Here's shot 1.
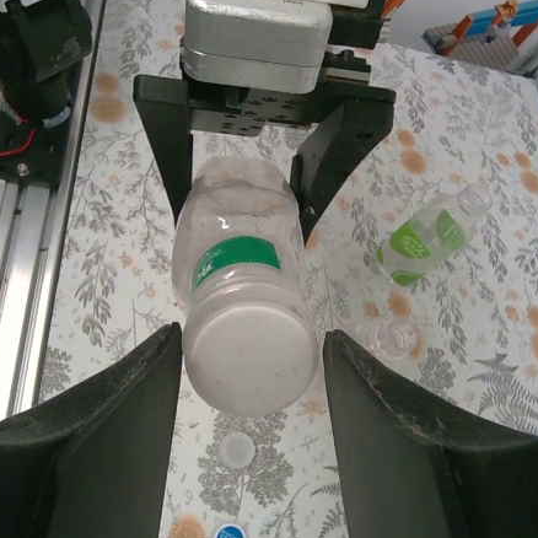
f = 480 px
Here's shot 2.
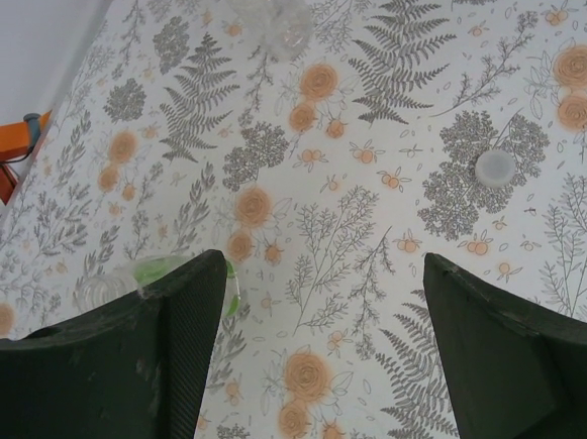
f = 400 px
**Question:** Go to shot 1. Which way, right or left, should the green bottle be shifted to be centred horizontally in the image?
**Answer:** left

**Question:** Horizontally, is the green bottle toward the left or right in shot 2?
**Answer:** left

